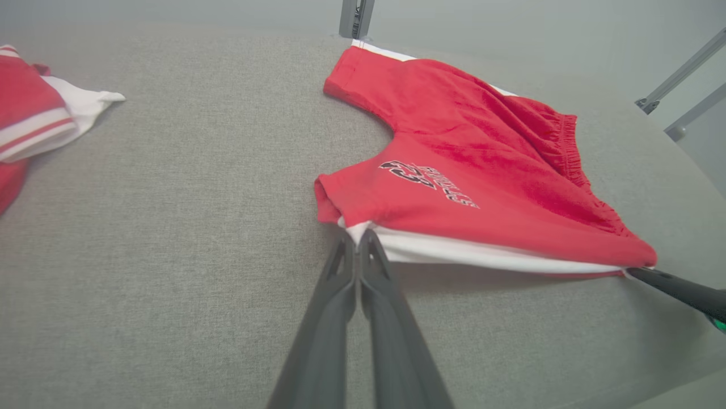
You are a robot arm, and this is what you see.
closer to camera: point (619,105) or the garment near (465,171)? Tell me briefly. Going with the garment near (465,171).
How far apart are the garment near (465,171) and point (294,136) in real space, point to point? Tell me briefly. approx 164 mm
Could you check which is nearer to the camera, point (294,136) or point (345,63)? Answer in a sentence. It looks like point (294,136) is nearer.
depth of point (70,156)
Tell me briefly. Maybe 205 mm.
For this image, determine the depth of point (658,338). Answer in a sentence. I'd say 241 mm.
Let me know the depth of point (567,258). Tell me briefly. Somewhere near 227 mm.
